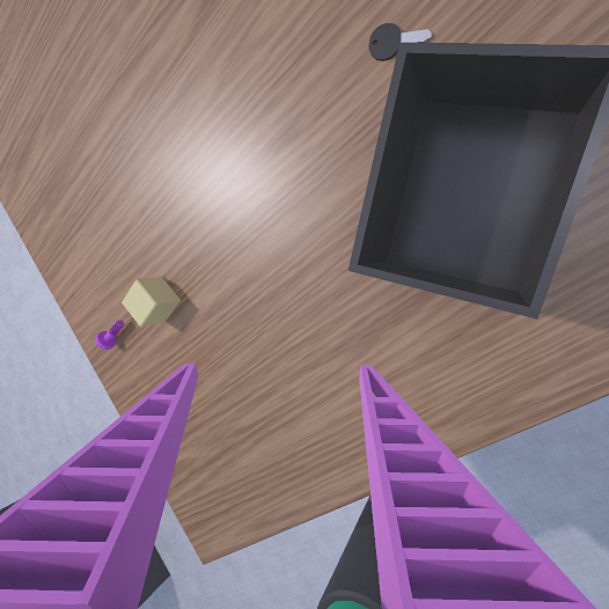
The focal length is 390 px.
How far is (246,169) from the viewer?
1.241 ft

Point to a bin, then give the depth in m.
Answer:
(484, 167), 0.289 m

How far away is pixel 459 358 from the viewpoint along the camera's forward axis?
0.317 metres

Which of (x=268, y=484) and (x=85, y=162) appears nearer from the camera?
(x=268, y=484)

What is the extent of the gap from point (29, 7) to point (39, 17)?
24mm

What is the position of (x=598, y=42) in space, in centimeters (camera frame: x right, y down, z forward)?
(19.3, -17.2, 25.5)

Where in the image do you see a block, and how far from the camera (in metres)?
[151, 301], 0.404 metres

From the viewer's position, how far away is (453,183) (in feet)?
0.983

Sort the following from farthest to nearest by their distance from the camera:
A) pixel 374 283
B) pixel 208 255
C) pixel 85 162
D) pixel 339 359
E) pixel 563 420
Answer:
pixel 563 420 → pixel 85 162 → pixel 208 255 → pixel 339 359 → pixel 374 283

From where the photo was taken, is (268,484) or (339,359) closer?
(339,359)

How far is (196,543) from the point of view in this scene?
0.476 metres

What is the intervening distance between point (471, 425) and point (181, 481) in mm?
349

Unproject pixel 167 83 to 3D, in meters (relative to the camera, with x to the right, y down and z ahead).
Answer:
(-0.143, -0.229, 0.405)

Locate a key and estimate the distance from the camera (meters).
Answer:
(391, 38), 0.305 meters

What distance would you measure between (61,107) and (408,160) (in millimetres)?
436

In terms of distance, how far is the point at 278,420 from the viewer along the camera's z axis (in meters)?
0.400

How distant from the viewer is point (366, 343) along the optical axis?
34.9cm

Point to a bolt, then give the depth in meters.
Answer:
(109, 337), 0.470 meters

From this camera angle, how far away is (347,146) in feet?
1.094

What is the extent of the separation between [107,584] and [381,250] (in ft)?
0.887

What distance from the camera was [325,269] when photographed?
35.6cm
